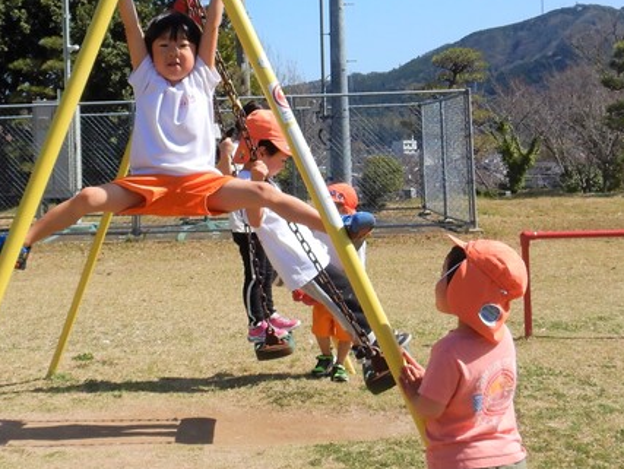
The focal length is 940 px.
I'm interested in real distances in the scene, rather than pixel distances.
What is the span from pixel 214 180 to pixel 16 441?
8.19 ft

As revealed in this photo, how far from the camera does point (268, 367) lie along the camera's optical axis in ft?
24.4

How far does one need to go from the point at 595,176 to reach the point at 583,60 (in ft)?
31.8

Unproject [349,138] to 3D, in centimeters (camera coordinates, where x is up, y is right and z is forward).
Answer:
(187, 70, 1830)

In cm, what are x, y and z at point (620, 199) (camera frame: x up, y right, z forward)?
(90, 722, 2387)

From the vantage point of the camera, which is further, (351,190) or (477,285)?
(351,190)

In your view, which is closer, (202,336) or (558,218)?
(202,336)

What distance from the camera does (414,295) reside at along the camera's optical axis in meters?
11.0

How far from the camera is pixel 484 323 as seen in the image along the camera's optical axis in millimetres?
3237

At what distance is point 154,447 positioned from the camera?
551cm

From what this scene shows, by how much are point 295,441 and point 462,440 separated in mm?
2553

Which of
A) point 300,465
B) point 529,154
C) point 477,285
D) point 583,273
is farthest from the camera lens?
point 529,154

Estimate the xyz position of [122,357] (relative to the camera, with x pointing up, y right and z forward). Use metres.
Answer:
(-1.03, -1.59, 7.80)

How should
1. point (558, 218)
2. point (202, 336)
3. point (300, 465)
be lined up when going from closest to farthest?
point (300, 465)
point (202, 336)
point (558, 218)

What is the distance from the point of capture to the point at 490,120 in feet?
115

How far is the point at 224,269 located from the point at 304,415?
24.4ft

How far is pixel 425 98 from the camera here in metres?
21.3

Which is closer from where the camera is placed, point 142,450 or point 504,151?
point 142,450

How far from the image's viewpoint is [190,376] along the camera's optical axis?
716 centimetres

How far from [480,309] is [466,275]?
114mm

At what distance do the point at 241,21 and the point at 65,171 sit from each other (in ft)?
49.2

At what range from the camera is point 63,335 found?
673 centimetres

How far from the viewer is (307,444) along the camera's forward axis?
5.58 m
